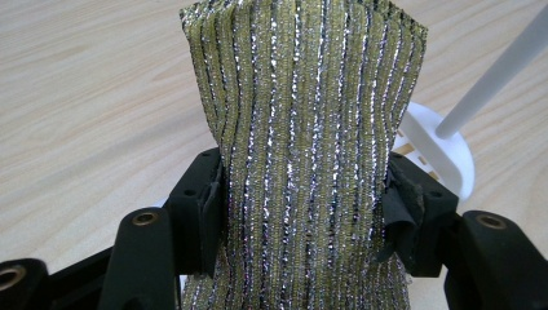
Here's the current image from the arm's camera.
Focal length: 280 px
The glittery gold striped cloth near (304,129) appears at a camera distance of 0.077 m.
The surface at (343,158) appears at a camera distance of 0.078 m.
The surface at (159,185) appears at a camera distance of 0.158 m.
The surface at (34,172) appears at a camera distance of 0.166 m.
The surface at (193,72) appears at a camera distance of 0.186 m.
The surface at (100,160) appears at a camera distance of 0.166 m.
